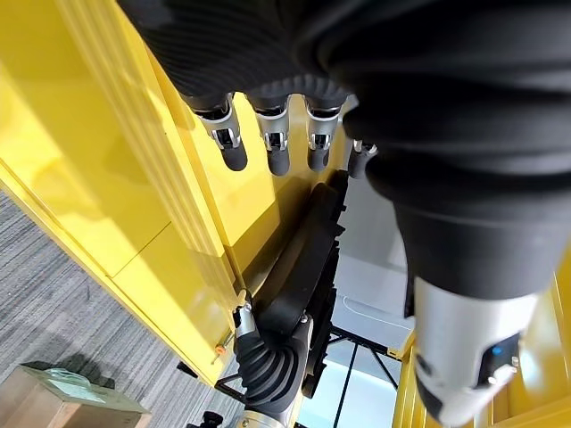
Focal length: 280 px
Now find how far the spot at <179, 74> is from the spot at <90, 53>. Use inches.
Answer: 5.4 in
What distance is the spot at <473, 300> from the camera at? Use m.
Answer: 0.060 m or so.
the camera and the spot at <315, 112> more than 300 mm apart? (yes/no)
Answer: no
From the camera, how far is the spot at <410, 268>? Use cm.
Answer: Somewhere near 7.1 cm.
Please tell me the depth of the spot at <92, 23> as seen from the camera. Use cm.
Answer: Maybe 15.6 cm.
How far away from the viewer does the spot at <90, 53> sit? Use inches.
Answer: The depth is 6.8 in.
